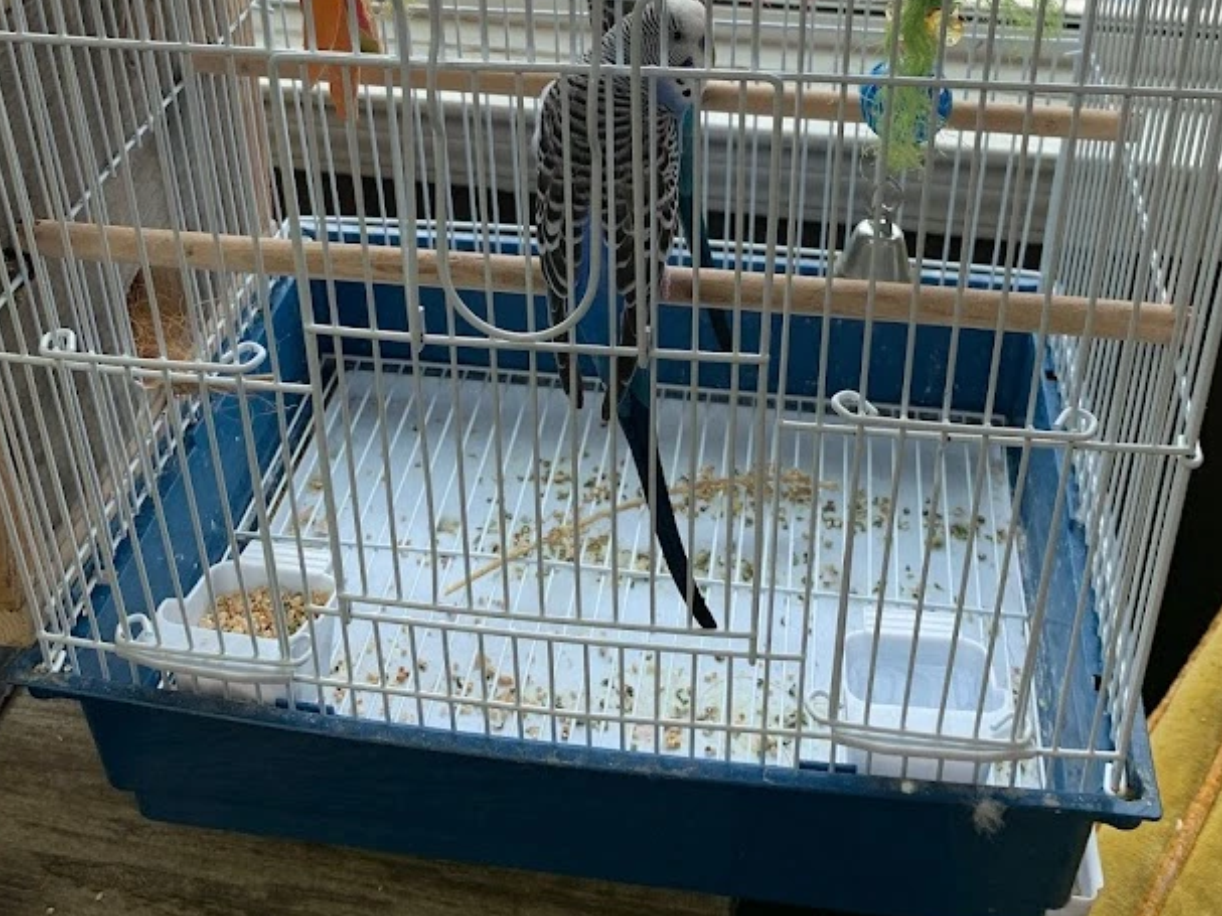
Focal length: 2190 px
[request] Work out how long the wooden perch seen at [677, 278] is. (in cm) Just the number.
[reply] 36
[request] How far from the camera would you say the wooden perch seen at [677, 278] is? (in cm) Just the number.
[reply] 74
